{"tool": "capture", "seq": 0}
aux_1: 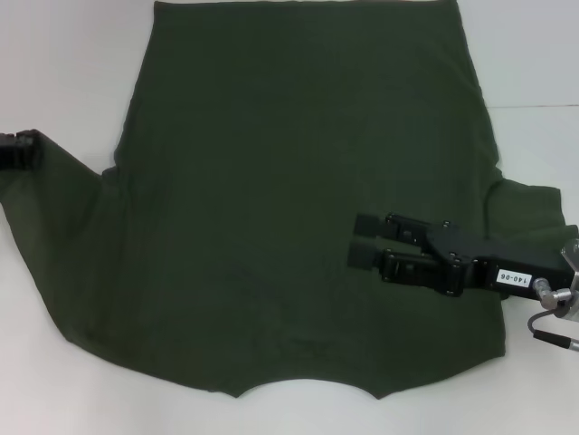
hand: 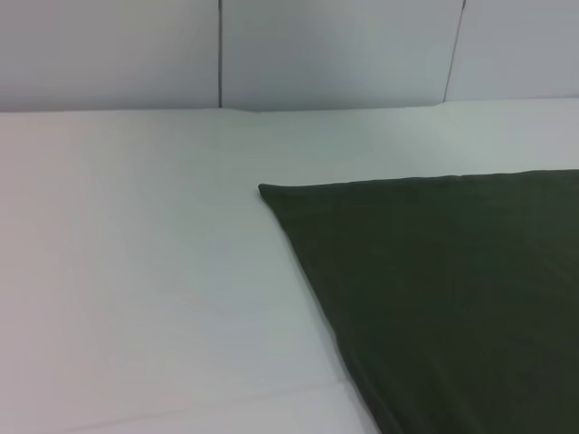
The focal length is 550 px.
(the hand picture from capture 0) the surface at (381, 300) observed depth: 44.9 centimetres.
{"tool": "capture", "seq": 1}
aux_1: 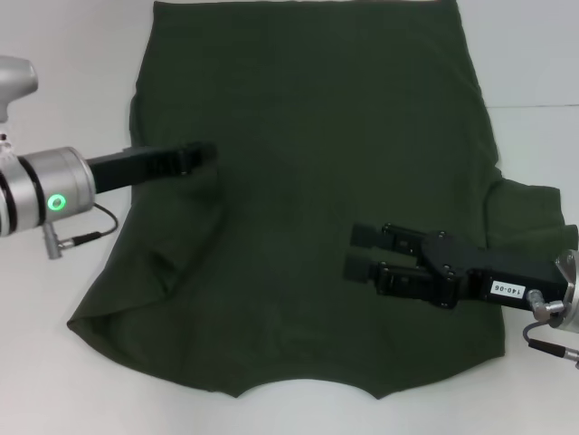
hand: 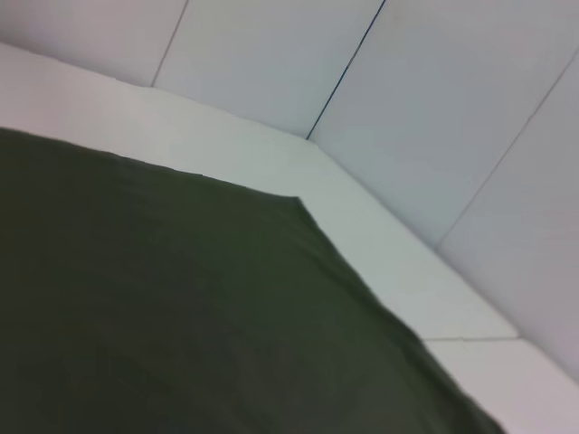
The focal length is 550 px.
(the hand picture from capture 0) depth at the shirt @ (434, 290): 46.8 centimetres.
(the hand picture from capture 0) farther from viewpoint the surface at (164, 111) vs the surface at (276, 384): The surface at (164, 111).
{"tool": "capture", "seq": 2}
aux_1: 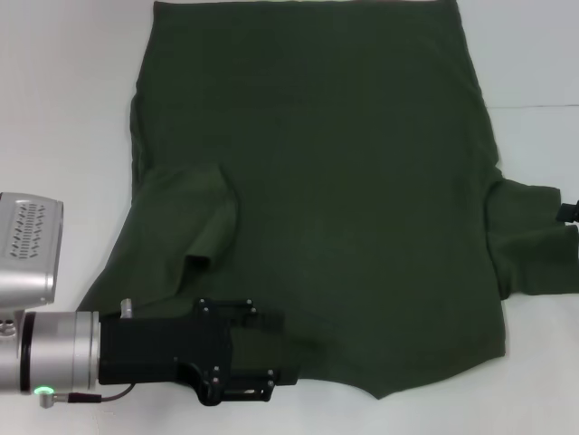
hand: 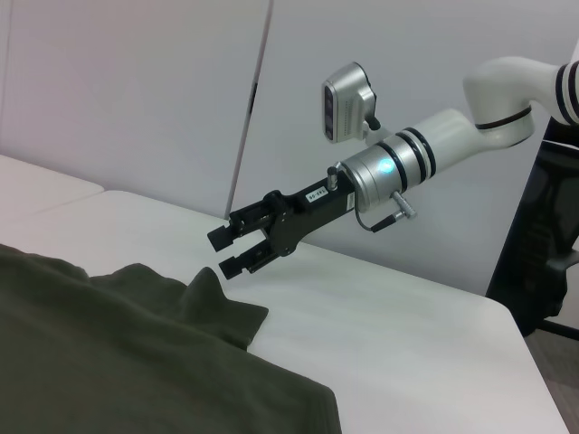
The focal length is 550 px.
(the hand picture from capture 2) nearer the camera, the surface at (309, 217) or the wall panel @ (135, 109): The surface at (309, 217).
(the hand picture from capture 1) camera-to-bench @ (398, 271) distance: 77.6 centimetres.
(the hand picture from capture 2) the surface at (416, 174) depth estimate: 55.2 centimetres.
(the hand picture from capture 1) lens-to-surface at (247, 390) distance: 39.4 centimetres.
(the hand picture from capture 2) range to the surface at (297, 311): 57.1 centimetres.
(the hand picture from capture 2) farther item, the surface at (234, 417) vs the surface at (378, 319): The surface at (378, 319).
